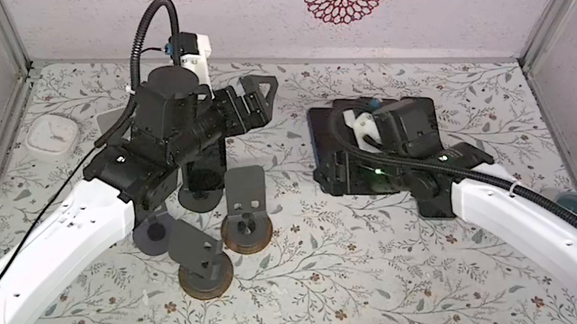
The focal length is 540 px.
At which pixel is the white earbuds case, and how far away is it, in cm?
(52, 132), 106.7 cm
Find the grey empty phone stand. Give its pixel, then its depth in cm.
(152, 238), 95.6 cm
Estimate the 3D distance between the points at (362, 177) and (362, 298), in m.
0.248
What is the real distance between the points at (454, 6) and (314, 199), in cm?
54.1
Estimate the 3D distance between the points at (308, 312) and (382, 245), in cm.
18.2
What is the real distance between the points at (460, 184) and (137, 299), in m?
0.567
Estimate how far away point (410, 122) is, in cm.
67.9
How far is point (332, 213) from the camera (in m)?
0.994
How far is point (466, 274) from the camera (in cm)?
92.0
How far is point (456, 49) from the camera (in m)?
1.273
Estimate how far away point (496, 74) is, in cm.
122.9
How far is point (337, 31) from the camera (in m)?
1.235
